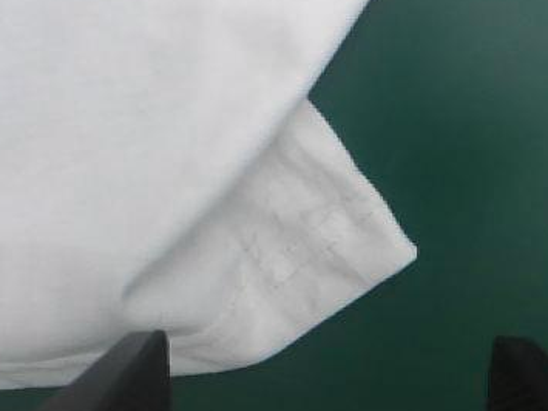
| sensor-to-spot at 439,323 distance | 19.6 centimeters |
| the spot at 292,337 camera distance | 19.3 centimeters |
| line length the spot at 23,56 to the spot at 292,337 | 9.4 centimeters |
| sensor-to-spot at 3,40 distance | 18.4 centimeters |
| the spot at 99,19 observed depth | 18.2 centimeters |
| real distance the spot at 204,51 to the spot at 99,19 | 2.5 centimeters |
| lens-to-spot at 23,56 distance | 18.5 centimeters |
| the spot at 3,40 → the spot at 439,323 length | 12.7 centimeters |
